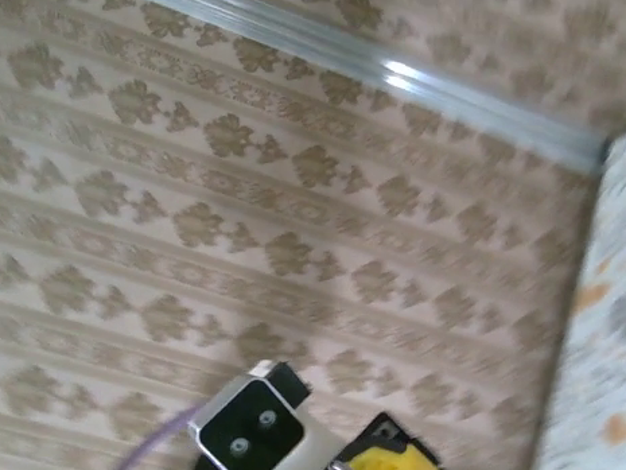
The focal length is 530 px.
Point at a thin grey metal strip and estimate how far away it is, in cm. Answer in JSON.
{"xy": [260, 20], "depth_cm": 77.8}
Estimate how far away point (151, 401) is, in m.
0.727
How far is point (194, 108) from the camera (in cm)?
76.7
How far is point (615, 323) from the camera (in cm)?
68.0
